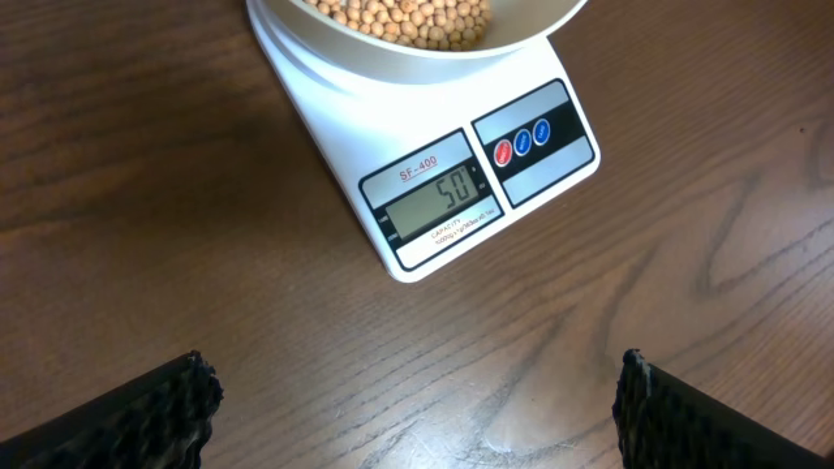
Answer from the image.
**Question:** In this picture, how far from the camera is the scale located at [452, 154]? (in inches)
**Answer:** 9.1 inches

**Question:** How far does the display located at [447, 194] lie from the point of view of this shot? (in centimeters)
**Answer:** 23.1 centimeters

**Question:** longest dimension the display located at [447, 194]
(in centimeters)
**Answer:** 5.1 centimeters

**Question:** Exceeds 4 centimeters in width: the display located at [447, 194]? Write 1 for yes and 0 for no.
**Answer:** 0

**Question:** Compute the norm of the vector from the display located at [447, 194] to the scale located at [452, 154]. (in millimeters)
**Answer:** 22 millimeters

